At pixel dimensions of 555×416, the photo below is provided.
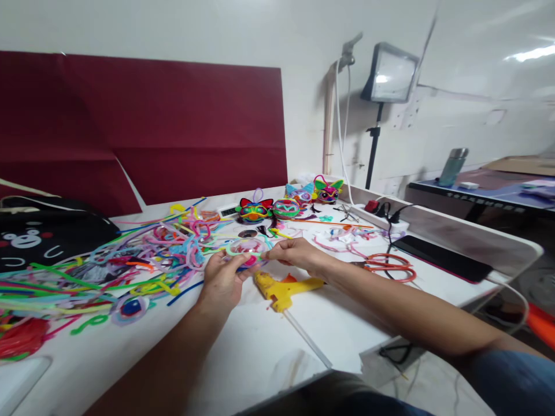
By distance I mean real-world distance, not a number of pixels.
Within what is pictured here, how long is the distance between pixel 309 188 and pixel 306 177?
94mm

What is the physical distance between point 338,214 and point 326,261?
0.367 m

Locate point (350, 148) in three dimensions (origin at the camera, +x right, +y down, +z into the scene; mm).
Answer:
(311, -334, 759)

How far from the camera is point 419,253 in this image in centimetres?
45.2

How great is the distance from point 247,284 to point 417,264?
34.8 centimetres

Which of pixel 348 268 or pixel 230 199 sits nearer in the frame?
pixel 348 268

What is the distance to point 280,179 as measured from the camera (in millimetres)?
753

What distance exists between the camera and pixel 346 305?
288 mm

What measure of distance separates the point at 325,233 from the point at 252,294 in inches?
10.63

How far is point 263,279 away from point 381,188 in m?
0.899

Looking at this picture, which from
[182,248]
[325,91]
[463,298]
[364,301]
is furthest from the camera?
[325,91]

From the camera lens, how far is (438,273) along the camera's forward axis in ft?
1.074

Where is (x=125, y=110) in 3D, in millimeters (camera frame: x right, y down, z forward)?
(-408, -346, 511)

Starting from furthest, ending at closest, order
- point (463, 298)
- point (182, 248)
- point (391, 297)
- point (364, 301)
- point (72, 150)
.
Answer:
point (72, 150) → point (182, 248) → point (463, 298) → point (364, 301) → point (391, 297)

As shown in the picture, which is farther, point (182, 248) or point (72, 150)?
point (72, 150)

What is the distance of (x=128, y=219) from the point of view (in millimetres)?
595

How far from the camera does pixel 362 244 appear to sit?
429 millimetres

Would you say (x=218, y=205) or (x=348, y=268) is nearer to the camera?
(x=348, y=268)

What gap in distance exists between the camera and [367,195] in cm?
61.9

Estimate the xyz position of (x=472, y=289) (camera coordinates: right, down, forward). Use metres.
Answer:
(0.337, 0.186, 0.291)

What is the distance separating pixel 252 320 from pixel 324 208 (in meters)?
0.484

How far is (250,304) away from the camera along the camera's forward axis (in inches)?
12.11

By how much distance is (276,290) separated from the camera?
0.307 m
